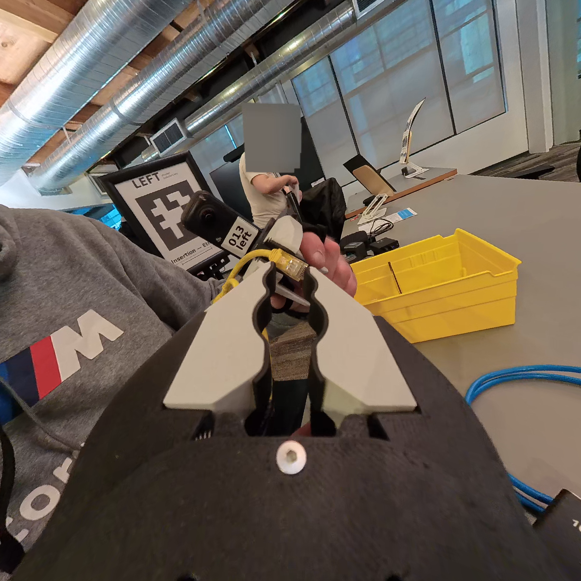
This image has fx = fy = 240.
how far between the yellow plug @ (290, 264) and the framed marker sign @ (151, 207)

About 25.8 in

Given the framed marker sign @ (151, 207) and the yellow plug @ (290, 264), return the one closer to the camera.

The yellow plug

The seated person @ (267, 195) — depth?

About 67.6 in

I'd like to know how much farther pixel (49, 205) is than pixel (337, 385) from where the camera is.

About 152.7 in

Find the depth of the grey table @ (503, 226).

About 25.9 in

